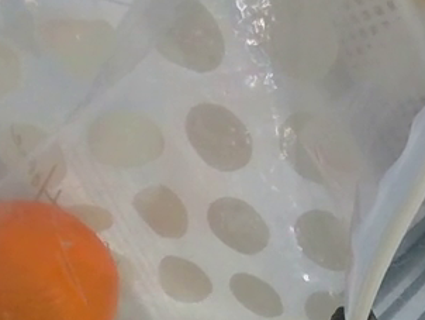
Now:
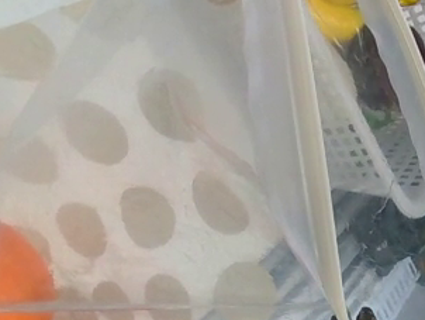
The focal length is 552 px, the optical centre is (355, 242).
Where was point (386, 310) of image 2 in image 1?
out of view
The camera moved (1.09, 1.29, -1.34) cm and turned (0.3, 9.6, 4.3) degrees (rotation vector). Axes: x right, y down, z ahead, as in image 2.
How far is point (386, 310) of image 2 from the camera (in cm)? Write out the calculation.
Same point in image 1: out of view, so can't triangulate
Estimated depth: about 57.0 cm
